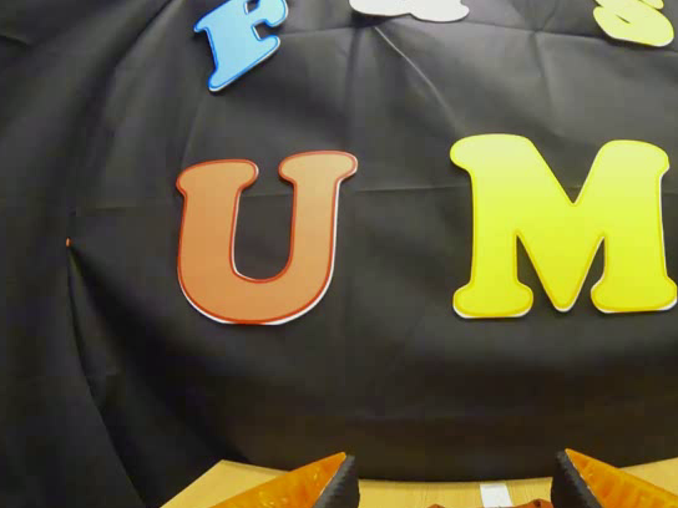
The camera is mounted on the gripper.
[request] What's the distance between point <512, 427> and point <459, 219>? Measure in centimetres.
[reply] Approximately 38.2 centimeters
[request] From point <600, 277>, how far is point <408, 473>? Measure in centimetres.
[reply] Approximately 50.3 centimeters
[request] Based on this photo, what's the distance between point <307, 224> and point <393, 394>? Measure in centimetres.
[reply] Approximately 32.9 centimeters
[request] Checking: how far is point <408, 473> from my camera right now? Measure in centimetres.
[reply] Approximately 59.3 centimeters
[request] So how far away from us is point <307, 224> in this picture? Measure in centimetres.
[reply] Approximately 63.8 centimeters
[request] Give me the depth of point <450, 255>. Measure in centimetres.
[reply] Approximately 56.4 centimeters
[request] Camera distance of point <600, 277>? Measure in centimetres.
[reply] Approximately 49.8 centimeters
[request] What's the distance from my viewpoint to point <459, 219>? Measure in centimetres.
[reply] Approximately 56.6 centimeters
